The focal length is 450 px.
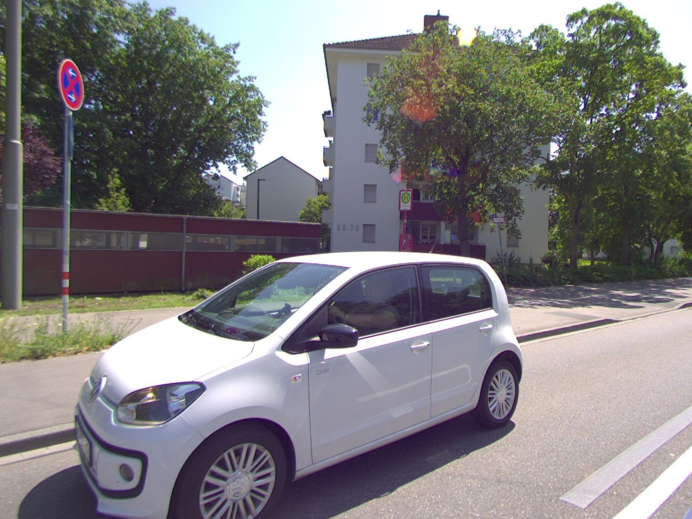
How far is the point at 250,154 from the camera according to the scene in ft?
170

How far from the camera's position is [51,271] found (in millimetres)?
12359

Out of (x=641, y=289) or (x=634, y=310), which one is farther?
(x=641, y=289)

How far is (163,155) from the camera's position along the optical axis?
1877 inches

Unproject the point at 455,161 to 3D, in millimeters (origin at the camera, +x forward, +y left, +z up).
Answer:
(20656, -5111, 4391)

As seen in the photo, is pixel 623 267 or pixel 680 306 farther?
pixel 623 267

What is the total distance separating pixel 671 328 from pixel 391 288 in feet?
28.5

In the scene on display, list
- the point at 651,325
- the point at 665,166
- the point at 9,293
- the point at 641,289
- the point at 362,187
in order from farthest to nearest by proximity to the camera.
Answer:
the point at 362,187, the point at 665,166, the point at 641,289, the point at 9,293, the point at 651,325

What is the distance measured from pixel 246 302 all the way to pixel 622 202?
24.9 metres

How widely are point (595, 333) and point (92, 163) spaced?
1806 inches

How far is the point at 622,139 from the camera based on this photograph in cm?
2032

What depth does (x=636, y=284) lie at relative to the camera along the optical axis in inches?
789

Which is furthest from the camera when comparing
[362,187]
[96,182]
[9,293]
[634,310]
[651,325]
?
[96,182]

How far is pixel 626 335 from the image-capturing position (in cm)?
840

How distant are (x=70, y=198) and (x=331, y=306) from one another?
1517 inches

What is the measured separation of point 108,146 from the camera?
38.4 metres

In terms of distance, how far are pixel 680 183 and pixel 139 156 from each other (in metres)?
42.5

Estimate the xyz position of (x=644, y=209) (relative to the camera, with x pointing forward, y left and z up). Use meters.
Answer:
(22.68, -15.66, 2.52)

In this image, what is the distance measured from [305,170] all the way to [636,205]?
2125 inches

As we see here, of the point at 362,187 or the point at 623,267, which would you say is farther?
the point at 362,187

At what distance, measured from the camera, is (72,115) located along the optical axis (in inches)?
235

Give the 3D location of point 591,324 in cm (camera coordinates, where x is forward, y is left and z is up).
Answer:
(934, -524, -134)

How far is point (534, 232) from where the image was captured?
30344 mm
